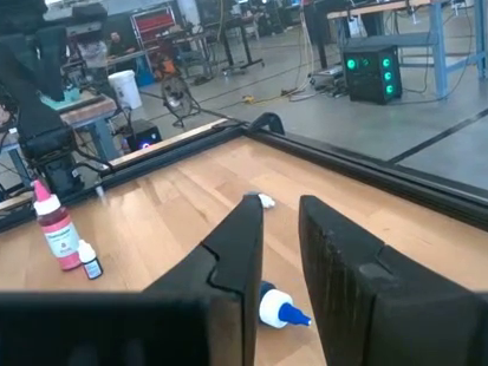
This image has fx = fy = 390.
For alignment with the bottle at (53, 217), the direction of travel is left.
